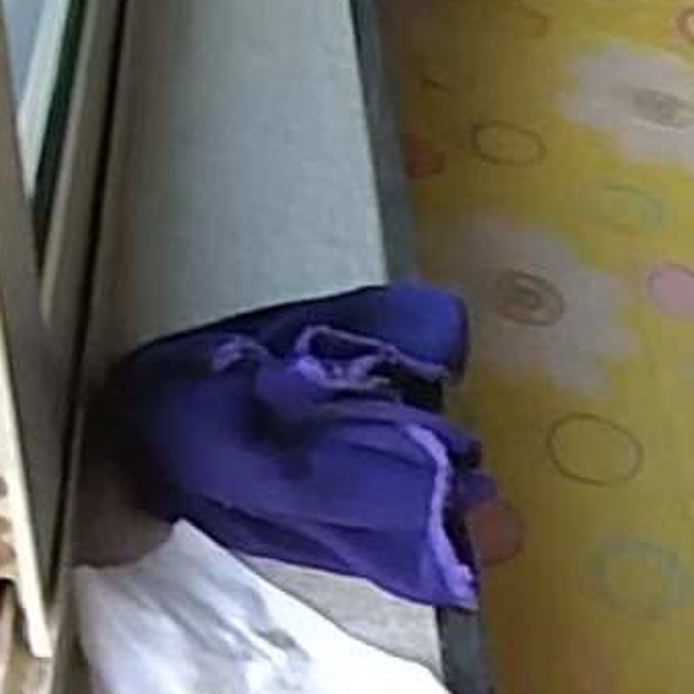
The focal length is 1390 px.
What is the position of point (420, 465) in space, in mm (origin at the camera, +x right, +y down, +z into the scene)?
(22, 36, 423)

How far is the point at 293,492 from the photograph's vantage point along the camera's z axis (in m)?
0.407

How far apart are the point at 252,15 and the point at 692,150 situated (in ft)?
2.476

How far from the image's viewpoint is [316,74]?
2.180ft

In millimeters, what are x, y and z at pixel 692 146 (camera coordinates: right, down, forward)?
(332, -192, 1352)

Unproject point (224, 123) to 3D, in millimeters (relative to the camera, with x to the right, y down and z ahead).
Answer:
(-54, -97, 614)

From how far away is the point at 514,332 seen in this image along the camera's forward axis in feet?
3.604

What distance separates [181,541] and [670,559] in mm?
571

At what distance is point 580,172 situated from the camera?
4.200ft

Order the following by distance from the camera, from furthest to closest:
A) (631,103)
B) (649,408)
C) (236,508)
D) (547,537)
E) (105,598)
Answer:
(631,103)
(649,408)
(547,537)
(236,508)
(105,598)

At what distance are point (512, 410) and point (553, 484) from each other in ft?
0.265

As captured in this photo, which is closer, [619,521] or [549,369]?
[619,521]

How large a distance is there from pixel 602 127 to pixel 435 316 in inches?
35.84

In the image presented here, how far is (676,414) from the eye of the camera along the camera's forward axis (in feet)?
3.421

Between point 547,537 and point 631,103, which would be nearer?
point 547,537

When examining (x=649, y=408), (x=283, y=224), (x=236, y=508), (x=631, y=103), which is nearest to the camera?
(x=236, y=508)

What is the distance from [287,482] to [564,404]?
66.0 cm

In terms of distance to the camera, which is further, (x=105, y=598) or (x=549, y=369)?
(x=549, y=369)

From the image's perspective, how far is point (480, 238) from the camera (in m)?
1.166

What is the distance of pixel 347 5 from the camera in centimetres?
72.6

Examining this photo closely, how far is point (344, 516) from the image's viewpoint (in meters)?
0.417

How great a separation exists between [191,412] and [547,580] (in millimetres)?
527

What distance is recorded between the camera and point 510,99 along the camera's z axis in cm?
136.1
